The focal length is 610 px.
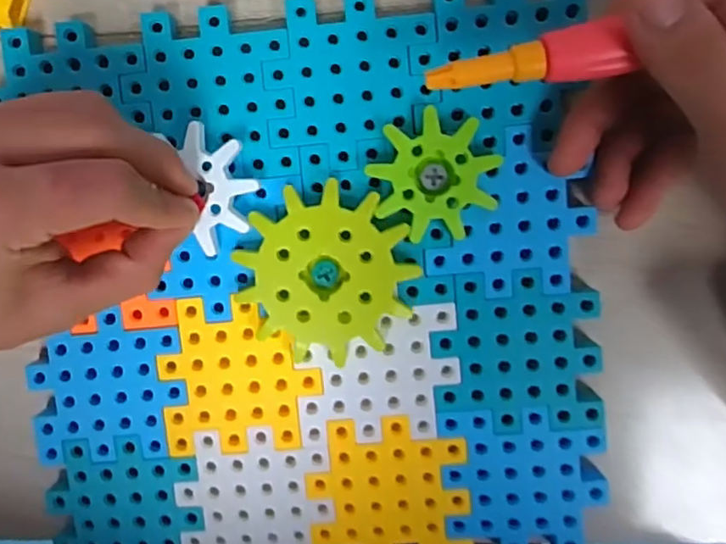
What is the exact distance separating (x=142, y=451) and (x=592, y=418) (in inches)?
7.78

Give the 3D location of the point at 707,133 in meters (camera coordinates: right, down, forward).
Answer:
(0.107, -0.044, 0.195)

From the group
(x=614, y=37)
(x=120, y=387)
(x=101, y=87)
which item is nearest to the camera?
(x=614, y=37)

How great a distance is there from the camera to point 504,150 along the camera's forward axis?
25.1cm

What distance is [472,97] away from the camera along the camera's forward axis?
248 mm

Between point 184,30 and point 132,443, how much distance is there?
18.4 cm

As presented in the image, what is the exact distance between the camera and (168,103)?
0.802 feet

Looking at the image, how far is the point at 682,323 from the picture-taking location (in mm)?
279

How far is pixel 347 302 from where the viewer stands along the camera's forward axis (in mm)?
250

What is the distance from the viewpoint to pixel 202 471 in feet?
0.893

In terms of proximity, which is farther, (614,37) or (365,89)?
(365,89)

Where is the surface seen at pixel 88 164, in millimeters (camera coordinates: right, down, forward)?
(-86, -34, 182)

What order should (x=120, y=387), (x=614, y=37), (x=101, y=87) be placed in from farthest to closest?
(x=120, y=387)
(x=101, y=87)
(x=614, y=37)

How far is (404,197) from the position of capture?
244mm

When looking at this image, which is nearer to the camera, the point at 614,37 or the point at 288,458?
the point at 614,37

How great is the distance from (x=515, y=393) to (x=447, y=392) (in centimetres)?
2.9

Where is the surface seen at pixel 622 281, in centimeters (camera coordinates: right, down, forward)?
(11.4, 0.4, 27.7)

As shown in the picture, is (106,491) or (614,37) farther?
(106,491)

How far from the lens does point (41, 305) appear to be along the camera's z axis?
20.3 cm

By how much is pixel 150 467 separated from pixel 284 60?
0.618ft

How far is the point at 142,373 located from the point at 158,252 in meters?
0.068

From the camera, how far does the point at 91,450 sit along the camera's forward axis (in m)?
0.270

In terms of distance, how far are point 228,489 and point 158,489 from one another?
0.105 feet
